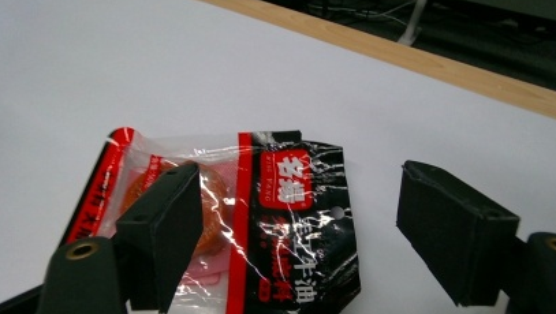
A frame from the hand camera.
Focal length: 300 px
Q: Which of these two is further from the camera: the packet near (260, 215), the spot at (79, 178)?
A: The spot at (79, 178).
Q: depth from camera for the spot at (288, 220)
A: Approx. 168 millimetres.
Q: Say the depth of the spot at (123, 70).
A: Approx. 267 millimetres.
